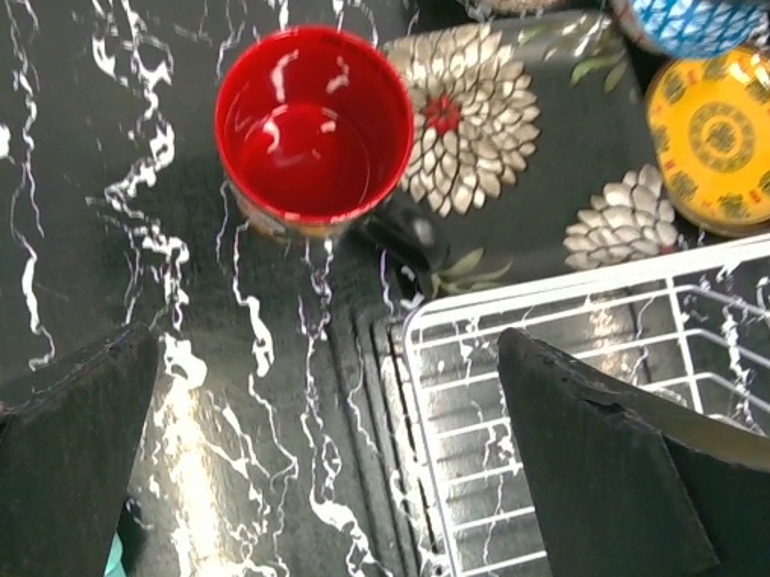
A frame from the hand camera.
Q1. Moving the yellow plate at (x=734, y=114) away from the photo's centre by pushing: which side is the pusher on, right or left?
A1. left

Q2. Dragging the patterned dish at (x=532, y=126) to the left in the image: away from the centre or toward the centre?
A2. toward the centre

